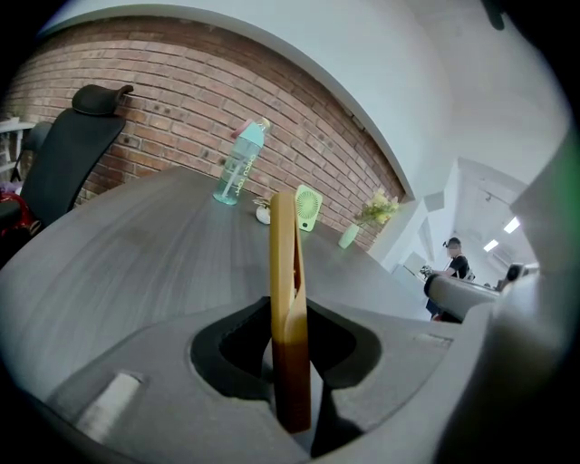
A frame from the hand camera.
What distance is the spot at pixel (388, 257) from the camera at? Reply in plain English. Its depth is about 48.6 inches.
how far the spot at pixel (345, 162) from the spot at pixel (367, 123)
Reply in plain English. Best guess: 10.6 inches.
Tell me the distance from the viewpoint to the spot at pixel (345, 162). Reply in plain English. Estimated at 30.5 inches.
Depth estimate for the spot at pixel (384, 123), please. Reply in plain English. 22.5 inches from the camera.
